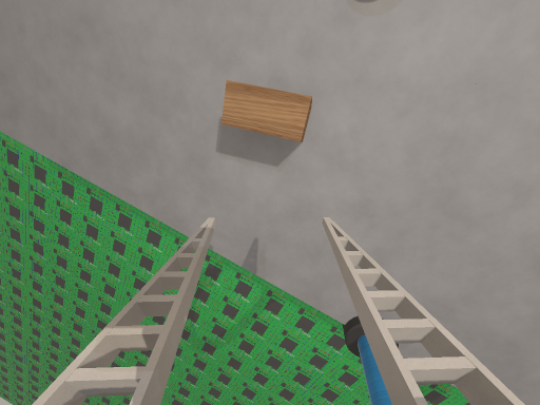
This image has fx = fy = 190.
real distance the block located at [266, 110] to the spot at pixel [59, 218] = 1838 mm
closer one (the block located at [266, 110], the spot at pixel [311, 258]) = the block located at [266, 110]
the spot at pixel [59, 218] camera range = 1339 mm
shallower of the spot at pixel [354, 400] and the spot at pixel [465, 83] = the spot at pixel [465, 83]
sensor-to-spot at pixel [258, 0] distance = 255 mm
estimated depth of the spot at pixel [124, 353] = 1655 mm
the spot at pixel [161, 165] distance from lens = 355 mm
